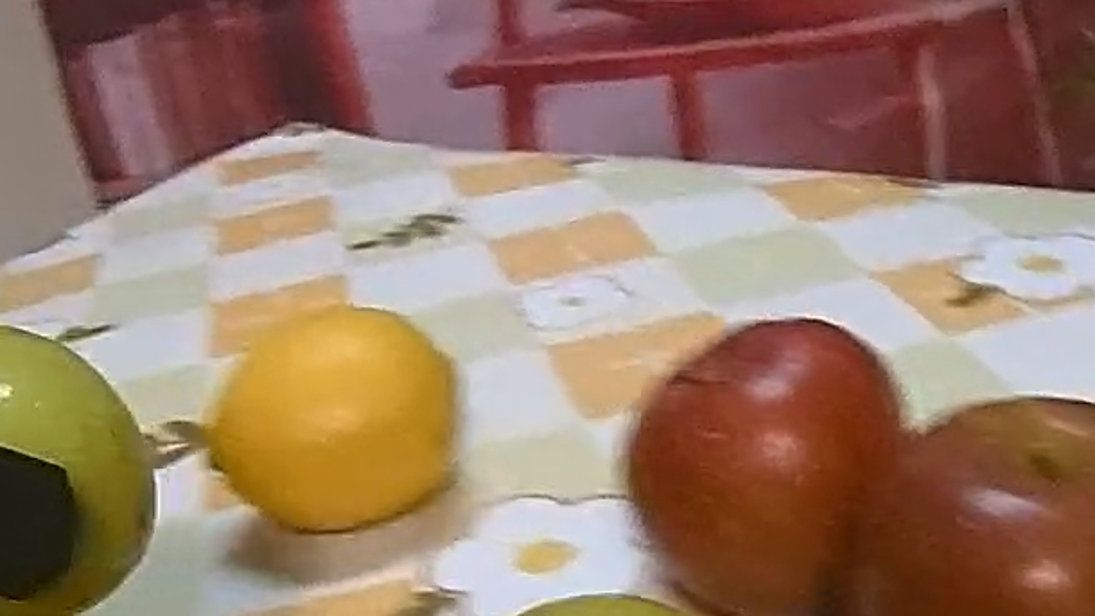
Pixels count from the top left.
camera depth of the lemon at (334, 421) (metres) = 0.317
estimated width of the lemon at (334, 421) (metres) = 0.061
